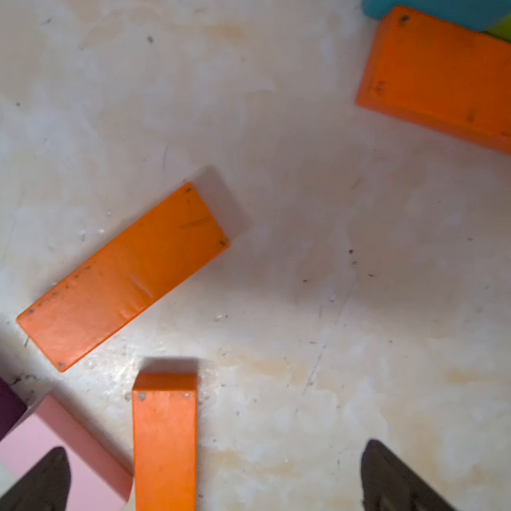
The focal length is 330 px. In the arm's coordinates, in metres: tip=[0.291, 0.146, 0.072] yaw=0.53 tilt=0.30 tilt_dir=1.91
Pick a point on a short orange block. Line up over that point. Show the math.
Short orange block: pixel (164, 394)
Going straight down, the gripper lands at: (201, 375)
Error right in the image ~ -0.017 m
Error up in the image ~ -0.004 m
Image right, in the arm's axes = (cos(yaw), sin(yaw)) = (cos(0.53), sin(0.53)) = (0.863, 0.506)
Image up, in the arm's axes = (-sin(yaw), cos(yaw)) = (-0.506, 0.863)
Move = error right * image right + error up * image up = -0.017 * (0.863, 0.506) + (-0.004) * (-0.506, 0.863) = (-0.013, -0.012) m
Target = tip + move = (0.291, 0.146) + (-0.013, -0.012) = (0.278, 0.134) m
Distance to move = sqrt((-0.013)**2 + (-0.012)**2) = 0.018 m
Lined up before the move (within 0.02 m)? 0.018 < 0.02, so yes
